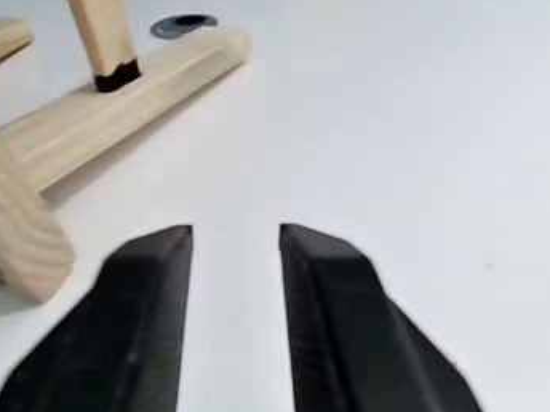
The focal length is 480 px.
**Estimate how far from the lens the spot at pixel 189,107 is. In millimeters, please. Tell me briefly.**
The spot at pixel 189,107 lies at roughly 295mm from the camera.

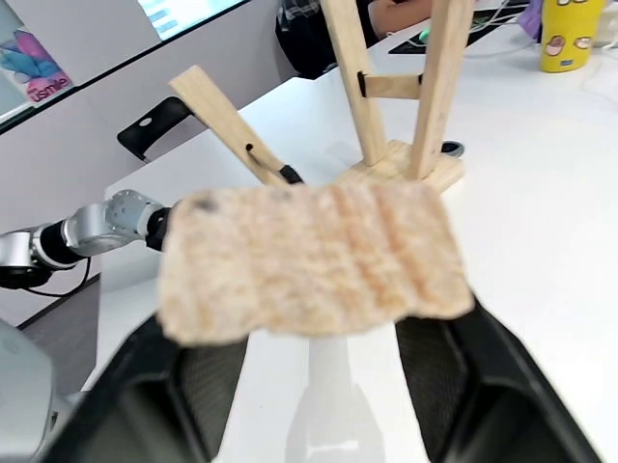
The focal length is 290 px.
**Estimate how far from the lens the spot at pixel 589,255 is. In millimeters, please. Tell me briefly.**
The spot at pixel 589,255 lies at roughly 264mm from the camera.

